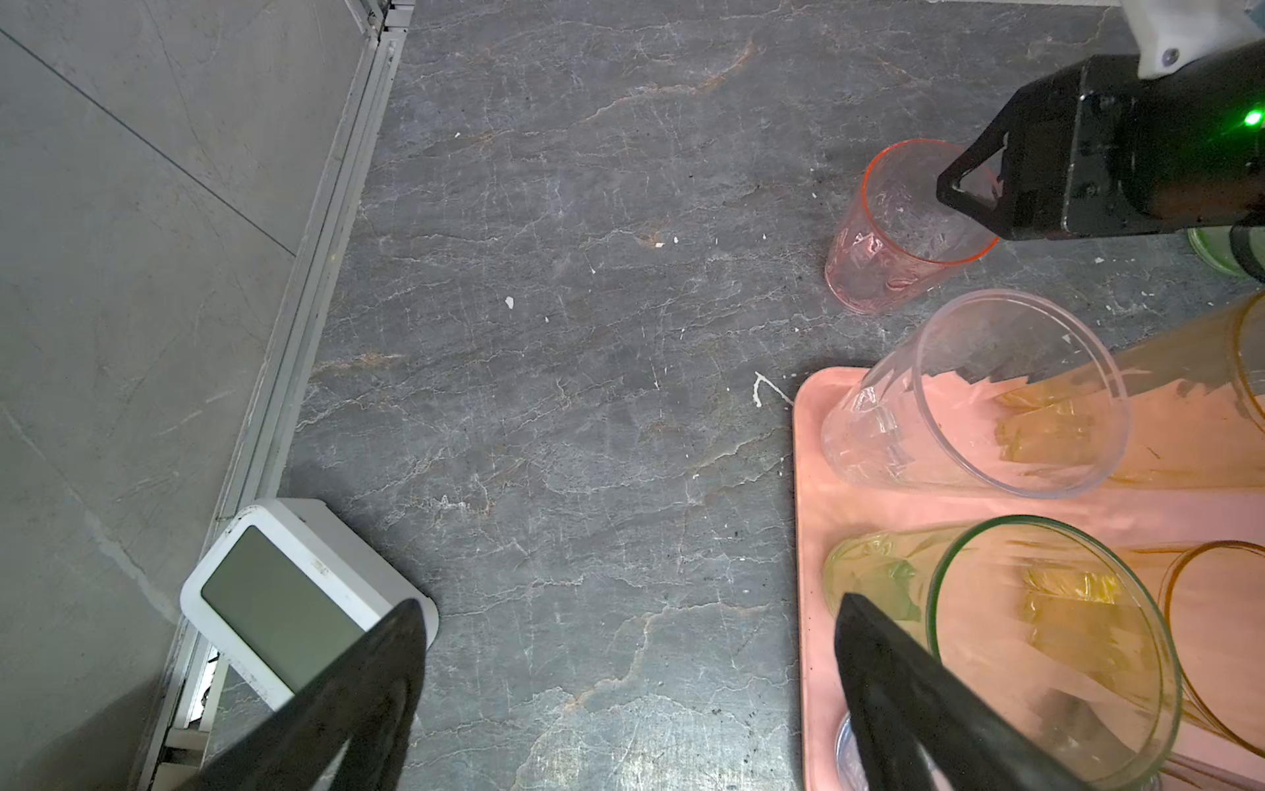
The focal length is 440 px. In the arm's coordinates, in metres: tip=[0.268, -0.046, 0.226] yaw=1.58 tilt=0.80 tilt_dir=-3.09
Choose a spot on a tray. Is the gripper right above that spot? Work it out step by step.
Tray: at (1126, 517)
Going straight down, the gripper lands at: (641, 570)
Offset right in the picture ≈ 0.326 m
Offset up in the picture ≈ 0.028 m
Picture right, in the arm's axes = (cos(yaw), sin(yaw)) = (cos(1.58), sin(1.58)) = (-0.009, 1.000)
Picture up, in the arm's axes = (-sin(yaw), cos(yaw)) = (-1.000, -0.009)
Move = offset right × picture right + offset up × picture up = 0.326 × (-0.009, 1.000) + 0.028 × (-1.000, -0.009) = (-0.031, 0.326) m
Target = tip + move = (0.268, -0.046) + (-0.031, 0.326) = (0.237, 0.280) m
Distance to move = √((-0.031)² + 0.326²) = 0.327 m
Lined up (within 0.02 m)? 0.327 ≥ 0.02, so no
